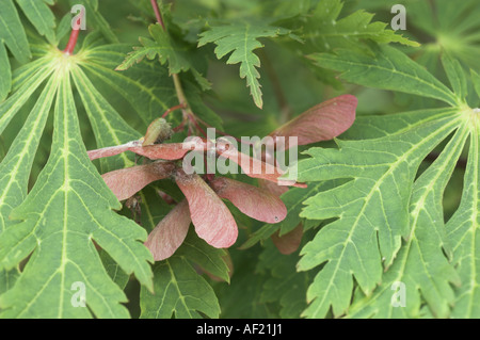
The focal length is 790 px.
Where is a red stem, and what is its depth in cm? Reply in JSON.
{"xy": [73, 38], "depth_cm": 20.0}
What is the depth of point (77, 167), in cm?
17.8
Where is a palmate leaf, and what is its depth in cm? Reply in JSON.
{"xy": [242, 49], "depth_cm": 17.9}
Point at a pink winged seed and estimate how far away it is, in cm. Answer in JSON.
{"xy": [150, 149], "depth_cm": 17.1}
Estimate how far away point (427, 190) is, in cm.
18.0
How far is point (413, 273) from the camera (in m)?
0.169
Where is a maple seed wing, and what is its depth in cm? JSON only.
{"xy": [320, 122], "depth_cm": 18.9}
